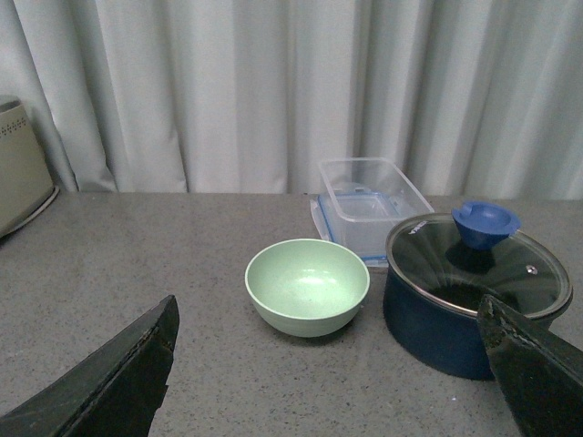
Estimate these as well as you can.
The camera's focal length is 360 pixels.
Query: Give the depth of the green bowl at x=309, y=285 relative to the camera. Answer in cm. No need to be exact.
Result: about 46 cm
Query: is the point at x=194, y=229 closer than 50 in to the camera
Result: yes
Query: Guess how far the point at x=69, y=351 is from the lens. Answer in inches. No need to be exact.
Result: about 15 in
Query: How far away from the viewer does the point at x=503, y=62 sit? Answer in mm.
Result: about 612 mm
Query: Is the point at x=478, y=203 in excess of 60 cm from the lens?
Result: no
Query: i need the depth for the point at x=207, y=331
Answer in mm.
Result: about 407 mm
